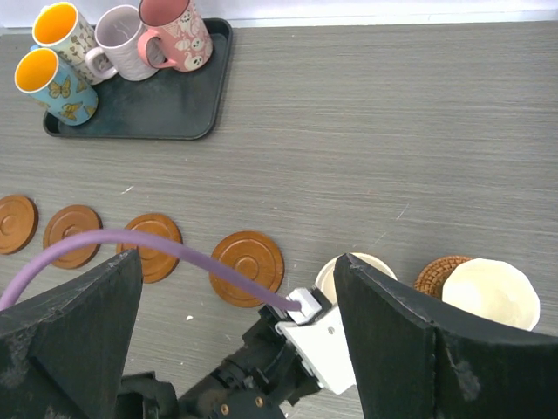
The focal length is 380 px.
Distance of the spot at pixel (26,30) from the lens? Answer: Approximately 78.2 centimetres
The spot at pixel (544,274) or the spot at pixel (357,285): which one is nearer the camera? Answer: The spot at pixel (357,285)
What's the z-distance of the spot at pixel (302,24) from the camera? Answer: Approximately 66.1 centimetres
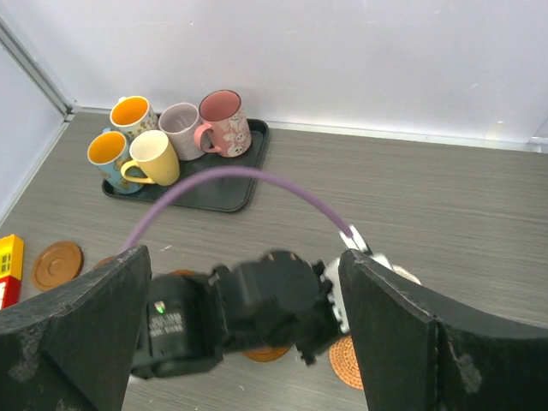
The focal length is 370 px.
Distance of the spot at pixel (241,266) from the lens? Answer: Approximately 29.1 centimetres
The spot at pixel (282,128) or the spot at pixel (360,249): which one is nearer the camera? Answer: The spot at pixel (360,249)
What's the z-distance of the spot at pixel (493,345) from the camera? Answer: Approximately 5.8 centimetres
